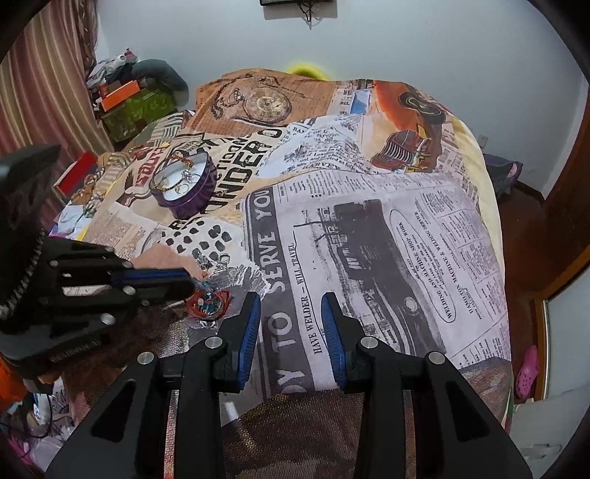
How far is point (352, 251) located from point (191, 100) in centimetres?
181.9

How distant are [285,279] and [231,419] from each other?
107mm

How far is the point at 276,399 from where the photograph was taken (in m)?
0.101

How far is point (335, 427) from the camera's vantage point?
98 millimetres

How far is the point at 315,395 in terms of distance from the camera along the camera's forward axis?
0.105 m

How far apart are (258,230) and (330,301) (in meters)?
0.116

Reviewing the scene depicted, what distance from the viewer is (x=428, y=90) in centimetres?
91.8

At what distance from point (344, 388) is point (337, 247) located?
0.142m

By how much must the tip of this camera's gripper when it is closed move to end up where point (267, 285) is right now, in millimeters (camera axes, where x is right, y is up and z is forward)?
(-16, 5, 38)

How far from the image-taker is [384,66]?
0.907m

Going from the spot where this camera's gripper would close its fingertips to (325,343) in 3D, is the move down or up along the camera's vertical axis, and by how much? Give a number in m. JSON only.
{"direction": "down", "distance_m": 0.027}

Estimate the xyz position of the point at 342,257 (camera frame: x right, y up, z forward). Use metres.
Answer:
(0.047, -0.012, 0.190)

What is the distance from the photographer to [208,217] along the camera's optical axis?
216 mm

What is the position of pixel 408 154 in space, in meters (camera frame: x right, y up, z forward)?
(0.226, 0.167, 0.361)

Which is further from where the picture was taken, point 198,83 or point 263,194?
point 198,83

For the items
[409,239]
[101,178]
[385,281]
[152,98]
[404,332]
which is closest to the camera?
[404,332]

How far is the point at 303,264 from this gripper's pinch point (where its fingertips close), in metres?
0.057

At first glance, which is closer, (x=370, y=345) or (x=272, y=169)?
(x=370, y=345)

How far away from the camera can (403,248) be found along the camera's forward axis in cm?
20.4

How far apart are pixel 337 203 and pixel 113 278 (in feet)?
0.687

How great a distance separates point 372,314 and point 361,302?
0.013 meters

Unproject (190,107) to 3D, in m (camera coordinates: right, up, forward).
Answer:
(-0.769, 1.078, 1.457)

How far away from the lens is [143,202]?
1.012 ft

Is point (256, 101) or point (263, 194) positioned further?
point (256, 101)

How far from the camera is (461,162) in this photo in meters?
0.357

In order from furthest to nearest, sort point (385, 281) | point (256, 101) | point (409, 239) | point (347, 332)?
point (256, 101), point (409, 239), point (385, 281), point (347, 332)

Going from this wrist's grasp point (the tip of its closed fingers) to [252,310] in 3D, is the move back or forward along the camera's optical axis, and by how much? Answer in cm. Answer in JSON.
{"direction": "back", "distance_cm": 2.7}
